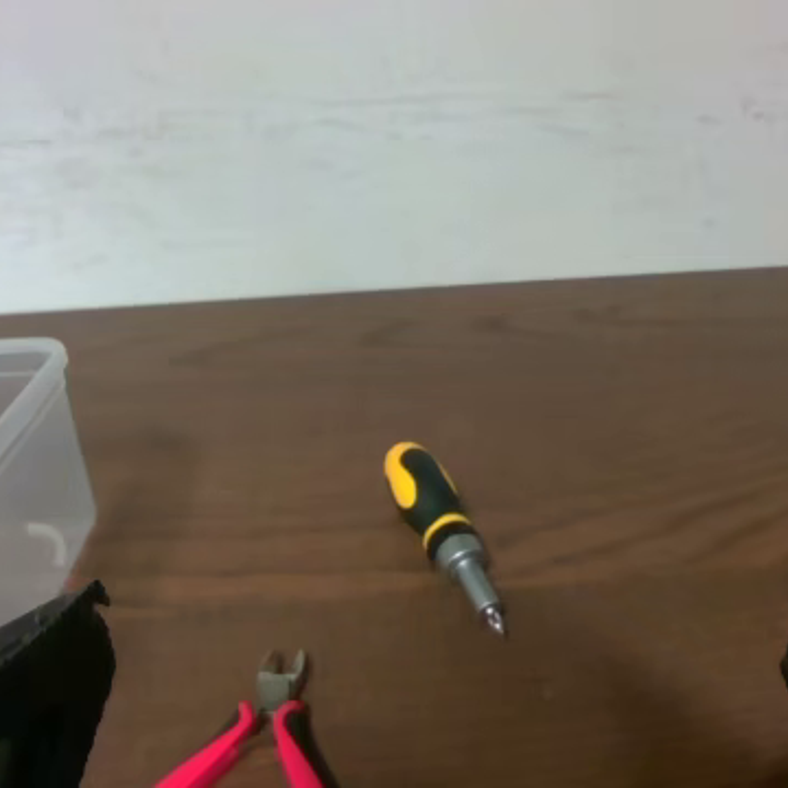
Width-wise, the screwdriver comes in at 25mm.
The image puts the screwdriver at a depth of 351mm.
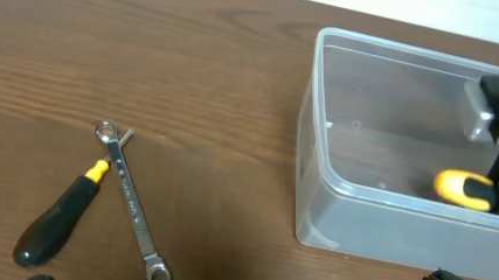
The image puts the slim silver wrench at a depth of 276mm.
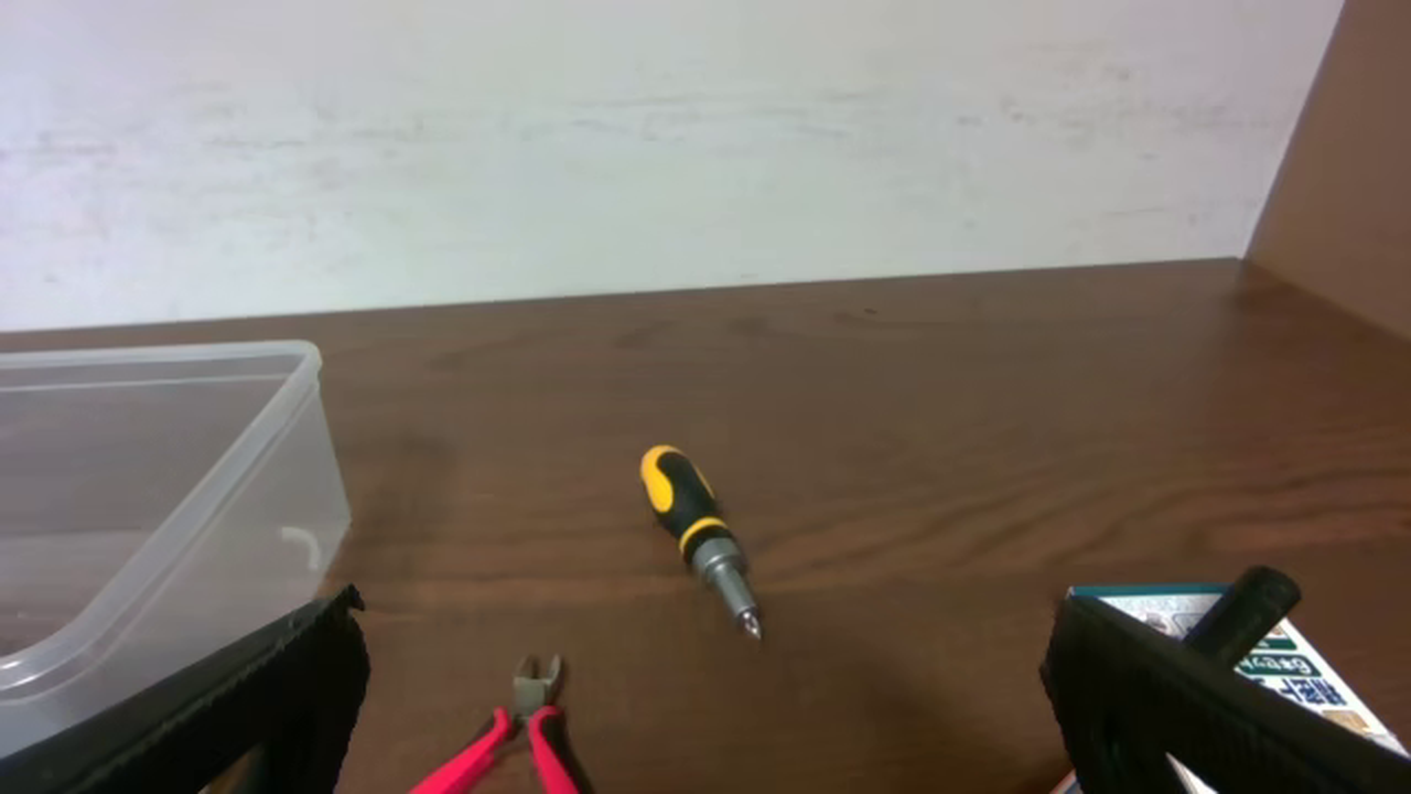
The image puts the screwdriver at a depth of 351mm.
